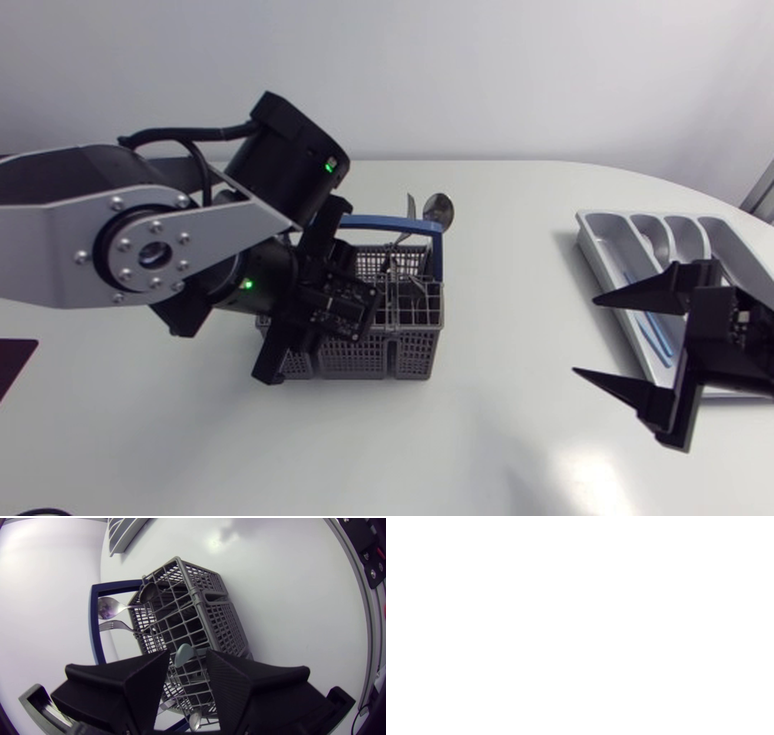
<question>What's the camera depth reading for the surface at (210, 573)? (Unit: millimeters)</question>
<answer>218</answer>
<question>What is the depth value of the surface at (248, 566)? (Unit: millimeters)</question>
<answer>212</answer>
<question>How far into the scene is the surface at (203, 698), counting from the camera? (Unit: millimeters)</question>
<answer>158</answer>
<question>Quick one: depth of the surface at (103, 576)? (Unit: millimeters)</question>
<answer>651</answer>
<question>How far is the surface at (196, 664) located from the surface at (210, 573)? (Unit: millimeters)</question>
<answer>146</answer>
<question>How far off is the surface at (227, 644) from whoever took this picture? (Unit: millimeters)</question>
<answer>168</answer>
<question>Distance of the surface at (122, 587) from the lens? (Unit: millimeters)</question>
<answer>157</answer>
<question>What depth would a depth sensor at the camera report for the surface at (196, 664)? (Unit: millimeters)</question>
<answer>159</answer>
